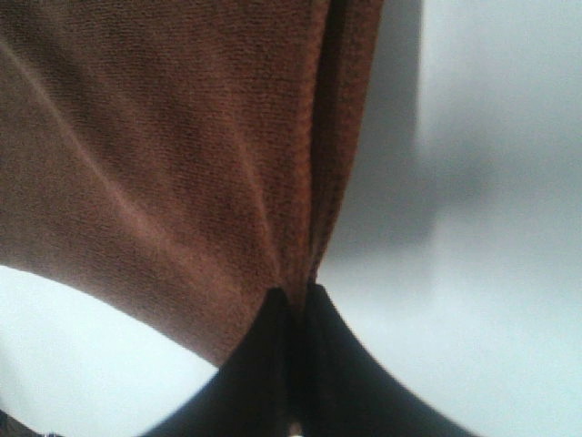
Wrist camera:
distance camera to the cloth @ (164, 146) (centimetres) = 16
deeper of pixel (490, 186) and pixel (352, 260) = pixel (352, 260)
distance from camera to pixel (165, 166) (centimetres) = 16
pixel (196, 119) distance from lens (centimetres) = 16
